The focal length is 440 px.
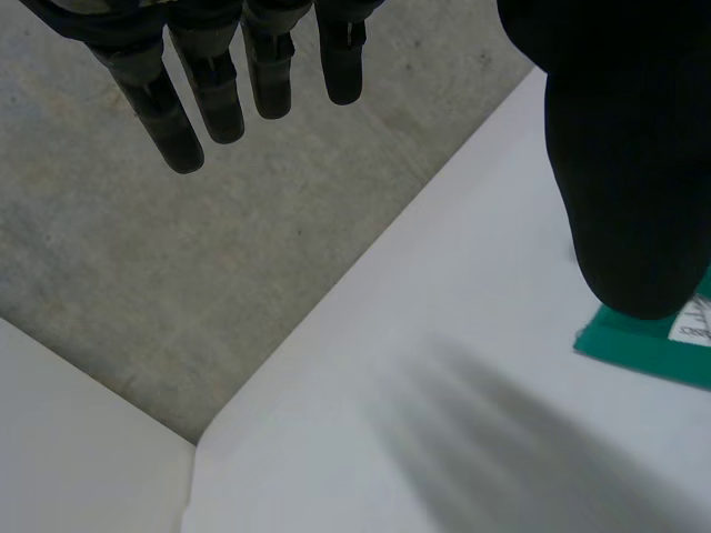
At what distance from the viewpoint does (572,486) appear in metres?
0.217

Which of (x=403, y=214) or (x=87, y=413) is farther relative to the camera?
(x=403, y=214)

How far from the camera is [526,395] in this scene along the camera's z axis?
275 millimetres

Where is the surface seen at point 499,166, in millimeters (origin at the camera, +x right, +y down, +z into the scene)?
(180, -132, 548)

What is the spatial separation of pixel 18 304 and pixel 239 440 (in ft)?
1.168

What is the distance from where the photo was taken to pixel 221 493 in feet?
1.594

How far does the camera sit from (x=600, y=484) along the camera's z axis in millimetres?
208

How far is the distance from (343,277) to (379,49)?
1.173 ft

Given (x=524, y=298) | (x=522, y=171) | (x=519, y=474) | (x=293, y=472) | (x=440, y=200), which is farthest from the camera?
(x=440, y=200)

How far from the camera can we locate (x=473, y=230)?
478 mm

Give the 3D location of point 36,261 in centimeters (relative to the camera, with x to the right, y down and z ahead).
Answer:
(-43.4, -1.2, 58.5)

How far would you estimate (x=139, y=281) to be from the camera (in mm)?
627

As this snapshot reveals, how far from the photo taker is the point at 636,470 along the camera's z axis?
0.202 m

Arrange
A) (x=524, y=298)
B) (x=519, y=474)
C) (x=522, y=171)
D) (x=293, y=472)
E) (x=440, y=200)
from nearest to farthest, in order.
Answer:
1. (x=519, y=474)
2. (x=524, y=298)
3. (x=293, y=472)
4. (x=522, y=171)
5. (x=440, y=200)

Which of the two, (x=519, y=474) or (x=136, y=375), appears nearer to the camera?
(x=519, y=474)

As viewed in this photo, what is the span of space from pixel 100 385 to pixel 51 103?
1.282ft

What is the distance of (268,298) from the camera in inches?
26.95

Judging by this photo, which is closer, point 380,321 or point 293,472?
point 293,472

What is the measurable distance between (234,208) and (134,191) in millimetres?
137

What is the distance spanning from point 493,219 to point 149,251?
47.2 cm

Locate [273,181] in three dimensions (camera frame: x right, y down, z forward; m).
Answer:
(-0.125, -0.134, 0.657)

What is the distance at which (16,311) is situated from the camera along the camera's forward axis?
0.589m

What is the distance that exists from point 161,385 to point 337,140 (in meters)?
0.462
